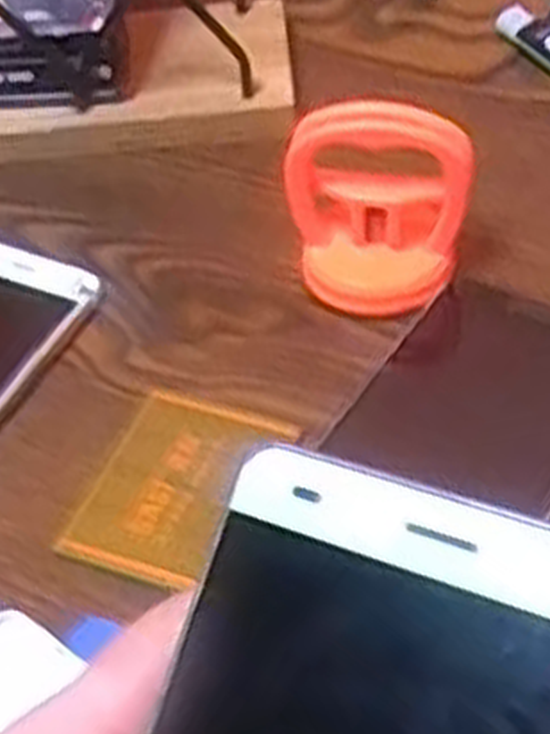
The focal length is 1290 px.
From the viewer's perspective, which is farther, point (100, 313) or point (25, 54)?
point (25, 54)

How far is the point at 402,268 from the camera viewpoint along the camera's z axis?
0.468 m

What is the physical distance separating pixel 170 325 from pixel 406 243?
0.089 meters

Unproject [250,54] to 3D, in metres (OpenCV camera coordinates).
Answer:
(-0.010, -0.125, 0.543)

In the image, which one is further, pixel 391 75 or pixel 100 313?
pixel 391 75

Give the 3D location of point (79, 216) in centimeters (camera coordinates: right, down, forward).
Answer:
(-7.8, -5.8, 52.1)

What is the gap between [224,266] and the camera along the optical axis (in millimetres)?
498

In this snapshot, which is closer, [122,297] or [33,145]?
[122,297]

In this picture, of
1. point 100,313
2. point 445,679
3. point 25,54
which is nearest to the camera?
point 445,679

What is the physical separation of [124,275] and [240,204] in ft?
0.188

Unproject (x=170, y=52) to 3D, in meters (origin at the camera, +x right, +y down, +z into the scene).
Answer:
(-0.044, -0.131, 0.566)

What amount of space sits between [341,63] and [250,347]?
17.6 cm

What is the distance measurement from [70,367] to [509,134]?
0.204 meters

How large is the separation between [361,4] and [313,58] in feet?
0.151

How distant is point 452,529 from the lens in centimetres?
18.0

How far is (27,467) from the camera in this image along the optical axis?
43.7 cm

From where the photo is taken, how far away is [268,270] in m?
0.494

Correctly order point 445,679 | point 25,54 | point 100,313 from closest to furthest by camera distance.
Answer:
point 445,679, point 100,313, point 25,54

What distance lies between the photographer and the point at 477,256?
0.492 metres

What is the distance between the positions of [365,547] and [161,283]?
0.319m

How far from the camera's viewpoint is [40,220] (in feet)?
1.708

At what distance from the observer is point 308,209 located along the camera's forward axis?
469 mm

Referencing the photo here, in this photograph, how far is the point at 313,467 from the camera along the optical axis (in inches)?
7.58
